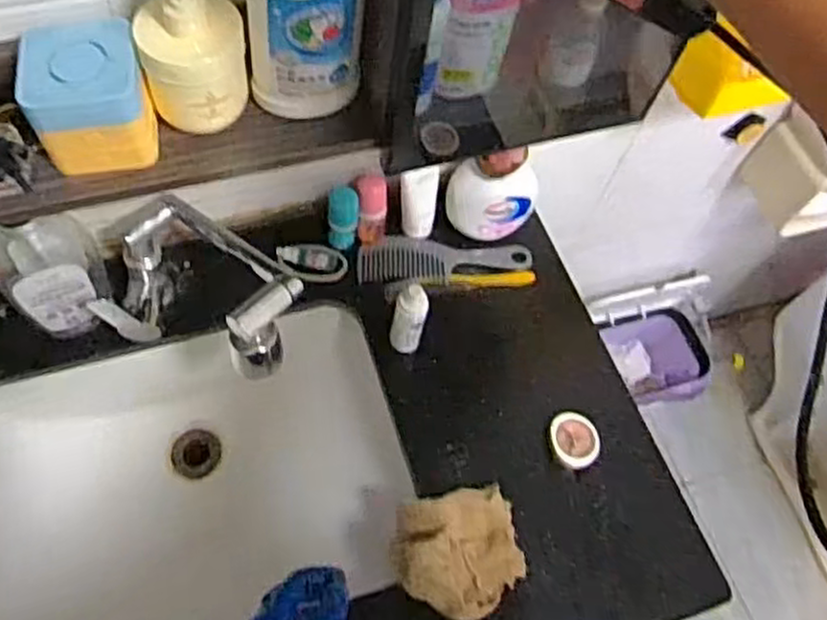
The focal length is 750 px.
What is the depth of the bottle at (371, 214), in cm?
86.2
